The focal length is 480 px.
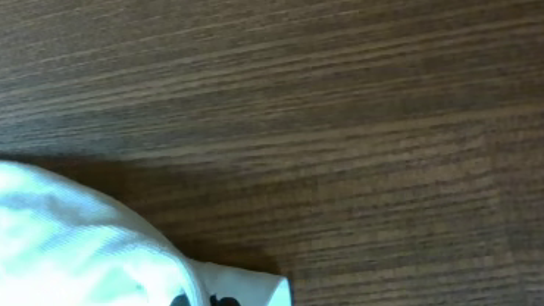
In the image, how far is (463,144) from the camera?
6.10 inches

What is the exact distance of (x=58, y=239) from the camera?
0.148m

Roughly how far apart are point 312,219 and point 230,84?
0.171 feet

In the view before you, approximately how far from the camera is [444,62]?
15.7 cm

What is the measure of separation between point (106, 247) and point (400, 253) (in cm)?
9.2

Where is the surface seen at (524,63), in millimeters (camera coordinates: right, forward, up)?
(76, 155, 27)

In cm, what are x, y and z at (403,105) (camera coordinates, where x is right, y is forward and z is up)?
(4.1, 15.7, 1.5)

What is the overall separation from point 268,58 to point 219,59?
0.017 metres

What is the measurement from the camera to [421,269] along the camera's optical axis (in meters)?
0.154

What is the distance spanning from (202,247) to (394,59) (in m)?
0.088

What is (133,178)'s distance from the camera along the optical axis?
16.1cm

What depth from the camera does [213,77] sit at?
16.1 cm

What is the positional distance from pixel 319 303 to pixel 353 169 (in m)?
0.044

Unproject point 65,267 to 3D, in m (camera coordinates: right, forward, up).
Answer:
(-0.067, 0.149, -0.037)

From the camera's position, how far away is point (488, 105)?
15.5 centimetres

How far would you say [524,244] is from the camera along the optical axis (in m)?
0.152

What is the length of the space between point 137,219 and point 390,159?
8.3 cm

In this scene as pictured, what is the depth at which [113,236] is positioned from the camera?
0.144 m
